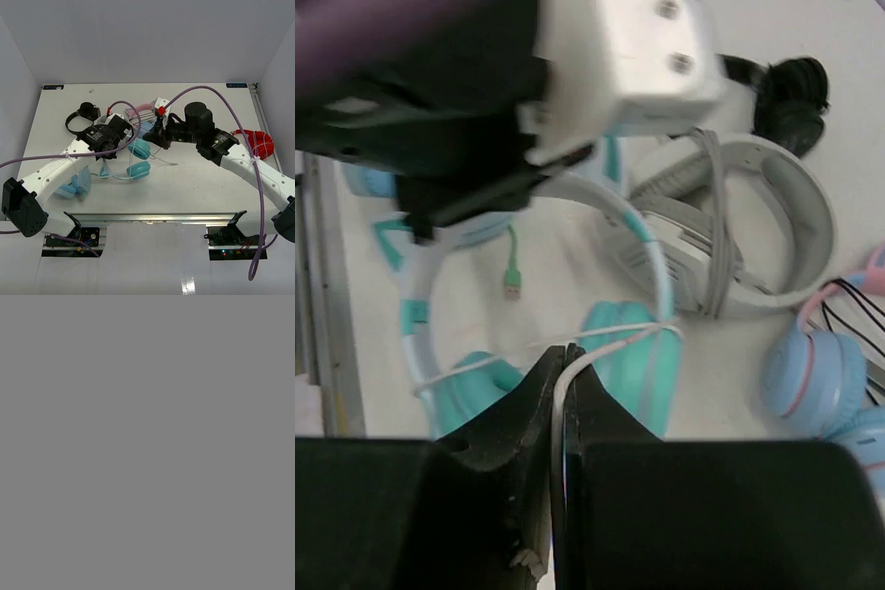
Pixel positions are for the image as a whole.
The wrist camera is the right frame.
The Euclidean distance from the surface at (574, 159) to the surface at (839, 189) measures 41.0 cm.
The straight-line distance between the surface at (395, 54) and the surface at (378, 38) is 0.4 cm.
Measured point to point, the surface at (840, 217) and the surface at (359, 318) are 48.2 cm apart.
